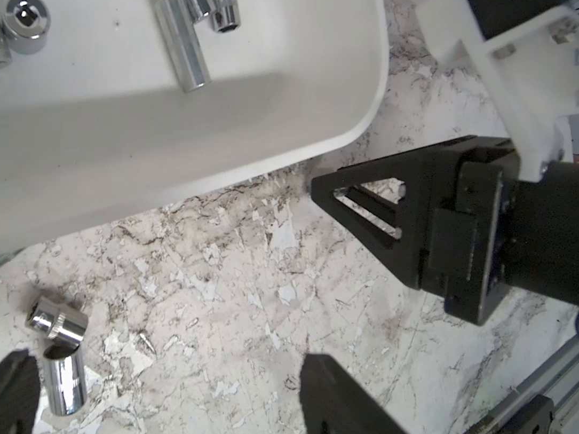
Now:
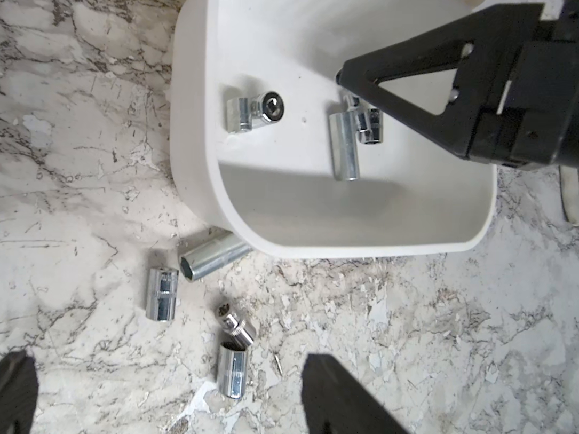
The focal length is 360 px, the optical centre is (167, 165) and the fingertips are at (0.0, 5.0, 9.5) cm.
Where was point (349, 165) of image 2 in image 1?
[191, 68]
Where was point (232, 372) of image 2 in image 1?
[59, 386]
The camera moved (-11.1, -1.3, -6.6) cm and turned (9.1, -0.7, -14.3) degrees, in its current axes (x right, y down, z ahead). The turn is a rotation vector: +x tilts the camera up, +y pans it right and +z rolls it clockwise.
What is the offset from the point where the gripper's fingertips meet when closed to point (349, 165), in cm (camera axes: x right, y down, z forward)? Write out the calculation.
Same point in image 1: (191, 68)
Lens distortion: small
Corrected for the turn = (191, 68) rotated by (-9.1, 0.7, 14.3) degrees = (210, 136)
Disparity in x = 210 - 349 = -139 px
Pixels from centre = 210 - 167 = 43 px
Depth = (focal length * move right - pixels from centre * move ahead) / disparity = (360 * (-11.1) - 43 * (-6.6)) / (-139) = (-3996 - (-283.8)) / (-139) = -3712.2 / (-139) = 26.7 cm
Right of the camera = (x - centre x) * depth / focal length = (349 - 167) * 26.7 / 360 = 13.5 cm
Down from the camera = (y - centre y) * depth / focal length = (165 - 165) * 26.7 / 360 = 0.0 cm
From the fingertips = (right, down, depth) - fingertips = (13.5, 0.0, 26.7) - (0.0, 5.0, 9.5) = (13.5, -5.0, 17.2) cm
Between the fingers? no
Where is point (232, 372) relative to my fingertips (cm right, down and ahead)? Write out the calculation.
Same point in image 1: (59, 386)
Lens distortion: small
Corrected for the turn = (59, 386) rotated by (-9.1, 0.7, 14.3) degrees = (-13, 433)
Disparity in x = -13 - 232 = -245 px
Pixels from centre = -13 - 167 = -180 px
Depth = (focal length * move right - pixels from centre * move ahead) / disparity = (360 * (-11.1) - (-180) * (-6.6)) / (-245) = (-3996 - 1188) / (-245) = -5184 / (-245) = 21.2 cm
Right of the camera ≈ 3.8 cm
Down from the camera ≈ 11.4 cm
From the fingertips = (right, down, depth) - fingertips = (3.8, 11.4, 21.2) - (0.0, 5.0, 9.5) = (3.8, 6.4, 11.7) cm
Between the fingers? no
